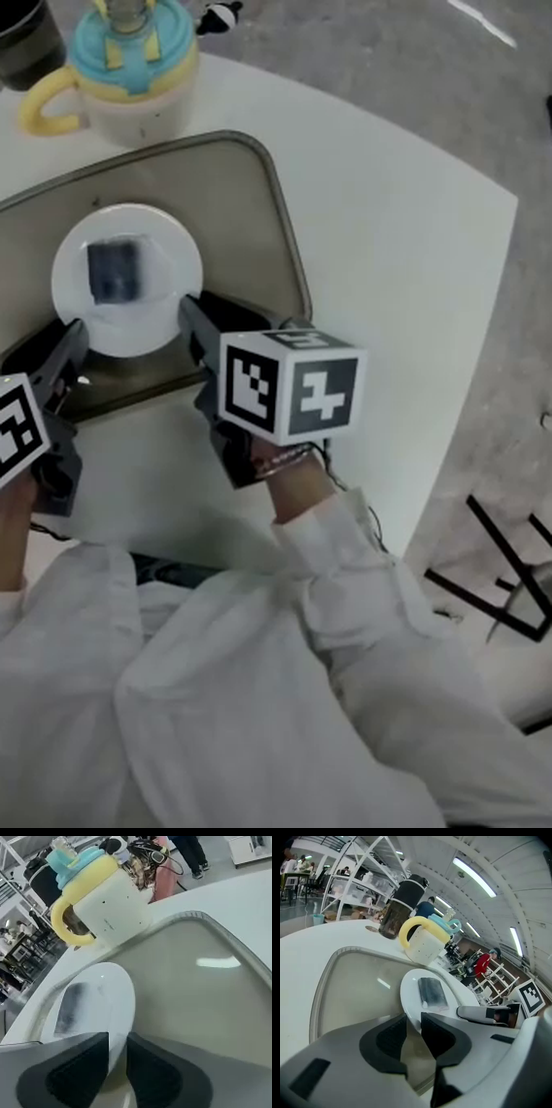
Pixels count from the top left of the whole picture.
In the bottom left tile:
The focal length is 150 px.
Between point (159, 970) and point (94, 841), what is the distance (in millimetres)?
2693

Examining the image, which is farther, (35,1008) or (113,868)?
(35,1008)

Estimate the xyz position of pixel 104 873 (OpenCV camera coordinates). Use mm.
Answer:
(-44, -144, 183)

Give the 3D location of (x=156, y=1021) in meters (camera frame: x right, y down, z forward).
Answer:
(0.019, 0.046, 0.131)

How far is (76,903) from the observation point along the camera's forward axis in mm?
210

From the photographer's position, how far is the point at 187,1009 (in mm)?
123

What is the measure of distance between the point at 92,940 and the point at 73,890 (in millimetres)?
113

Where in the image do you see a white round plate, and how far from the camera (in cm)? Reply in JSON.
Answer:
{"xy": [107, 992], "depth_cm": 14.4}

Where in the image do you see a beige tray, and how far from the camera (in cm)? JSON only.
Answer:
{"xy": [217, 997], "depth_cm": 11.4}

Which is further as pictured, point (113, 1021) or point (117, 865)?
point (117, 865)

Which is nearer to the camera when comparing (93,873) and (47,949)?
(93,873)

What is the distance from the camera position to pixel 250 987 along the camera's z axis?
0.101 m

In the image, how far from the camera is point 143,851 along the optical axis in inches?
48.32

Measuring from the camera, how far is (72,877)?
0.561 feet

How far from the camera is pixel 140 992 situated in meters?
0.166

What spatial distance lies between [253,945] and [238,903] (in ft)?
0.267

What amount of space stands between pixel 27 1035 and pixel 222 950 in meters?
0.362

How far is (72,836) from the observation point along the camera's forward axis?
5.388ft

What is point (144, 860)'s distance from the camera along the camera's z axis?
1271 millimetres
